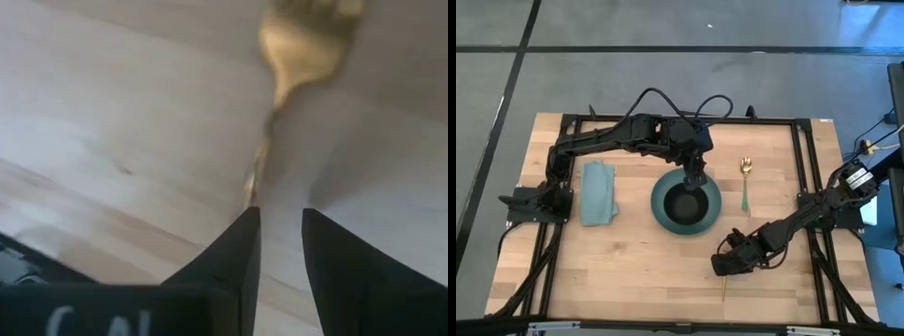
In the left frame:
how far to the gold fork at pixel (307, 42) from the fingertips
about 5.9 cm
